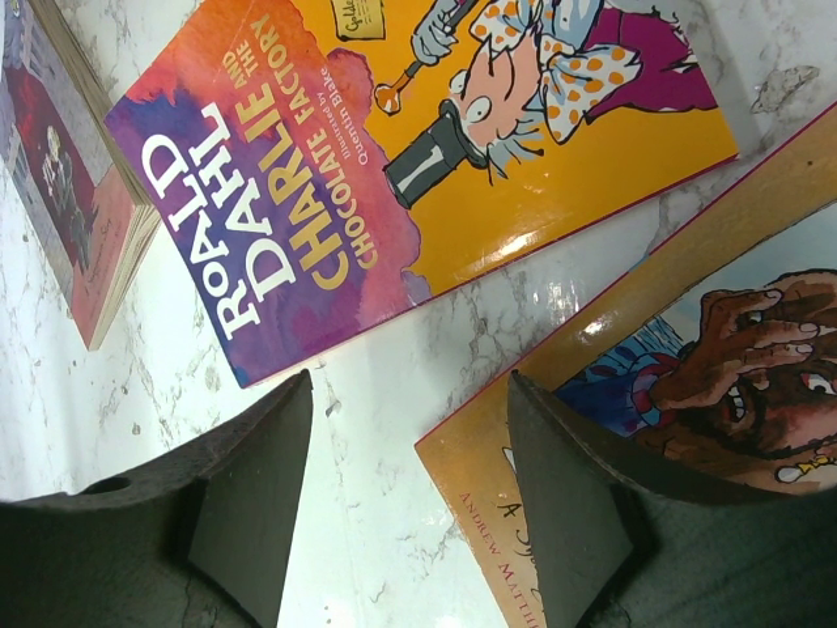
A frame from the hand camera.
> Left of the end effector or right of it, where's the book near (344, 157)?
Easy: left.
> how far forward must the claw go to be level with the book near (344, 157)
About 6.6 cm along the axis.
